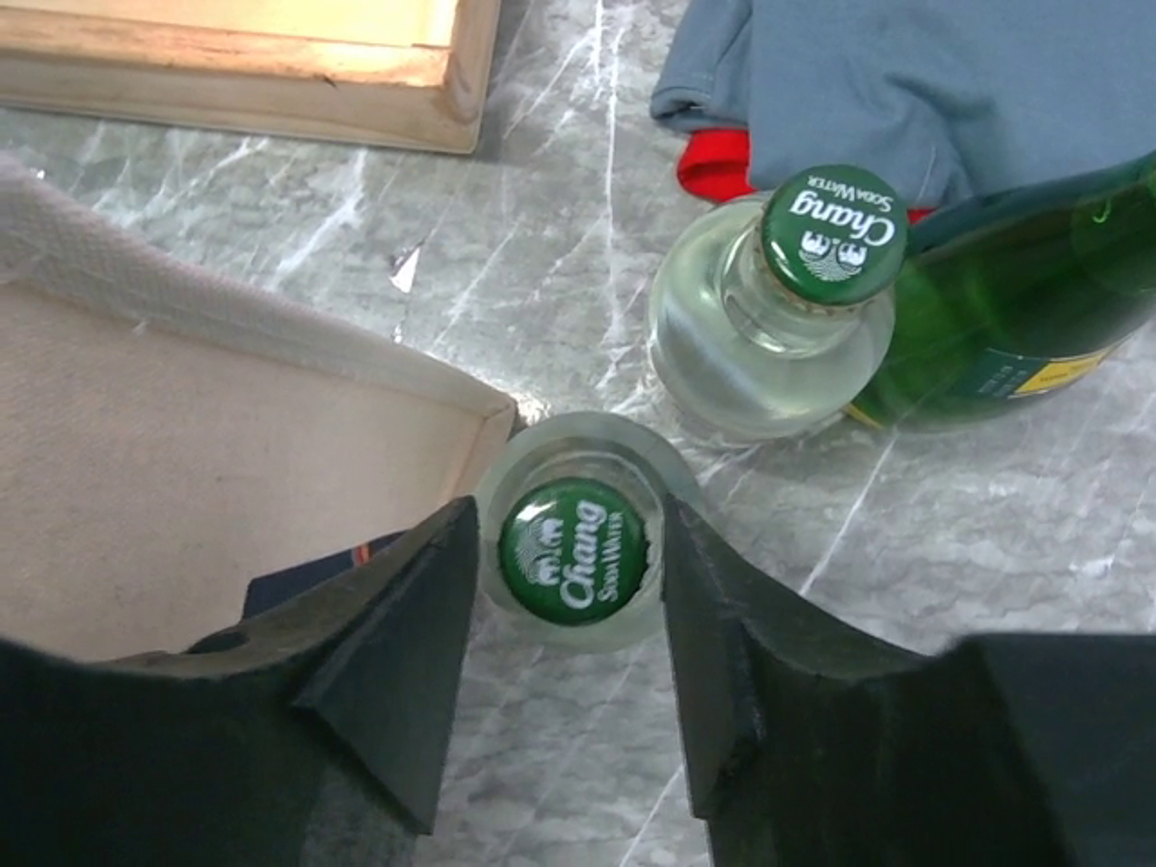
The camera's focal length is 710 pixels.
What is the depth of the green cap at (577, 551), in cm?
12.6
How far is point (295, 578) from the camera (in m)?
0.157
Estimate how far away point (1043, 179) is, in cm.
23.9
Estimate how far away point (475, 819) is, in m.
0.285
